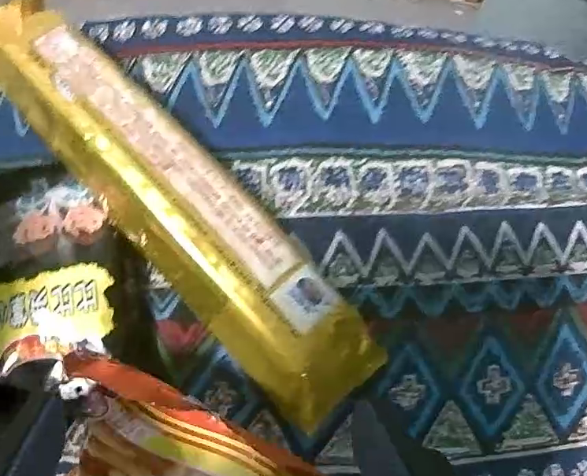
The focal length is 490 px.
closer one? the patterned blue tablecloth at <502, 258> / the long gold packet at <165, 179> The long gold packet is closer to the camera.
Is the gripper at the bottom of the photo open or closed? It looks open.
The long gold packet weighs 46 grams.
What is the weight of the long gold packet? The long gold packet weighs 46 grams.
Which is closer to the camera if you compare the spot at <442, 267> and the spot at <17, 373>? It looks like the spot at <17, 373> is nearer.
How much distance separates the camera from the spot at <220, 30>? Estimated at 20.9 centimetres.
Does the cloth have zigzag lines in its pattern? Yes, it does.
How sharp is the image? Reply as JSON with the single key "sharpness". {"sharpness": "somewhat blurry"}
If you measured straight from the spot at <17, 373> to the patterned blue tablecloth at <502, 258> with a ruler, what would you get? About 19.7 centimetres.
